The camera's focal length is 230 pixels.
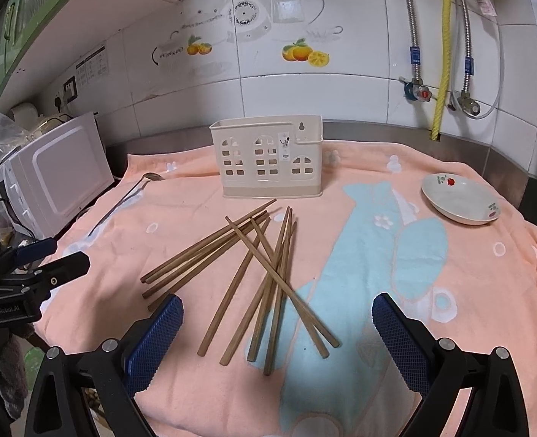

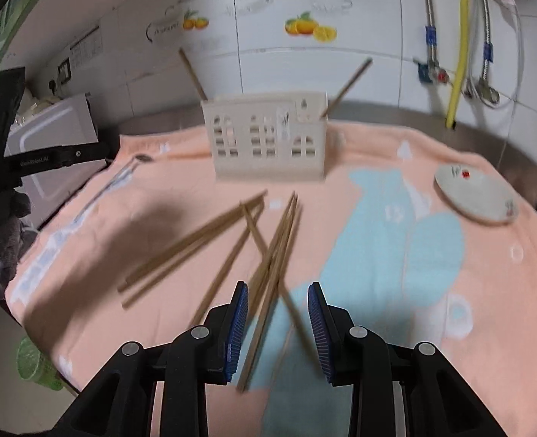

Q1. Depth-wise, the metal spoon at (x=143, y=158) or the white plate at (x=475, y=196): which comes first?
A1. The white plate, it seems.

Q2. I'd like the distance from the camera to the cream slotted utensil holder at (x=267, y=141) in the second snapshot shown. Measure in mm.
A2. Close to 344 mm.

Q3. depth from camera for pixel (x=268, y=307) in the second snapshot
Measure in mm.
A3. 207 mm, roughly.

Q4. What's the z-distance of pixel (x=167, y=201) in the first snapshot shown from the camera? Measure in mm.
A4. Somewhere near 465 mm.

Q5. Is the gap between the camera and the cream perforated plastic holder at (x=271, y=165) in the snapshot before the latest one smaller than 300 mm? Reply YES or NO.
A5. NO

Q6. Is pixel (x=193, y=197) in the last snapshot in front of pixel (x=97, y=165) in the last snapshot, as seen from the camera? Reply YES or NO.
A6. YES

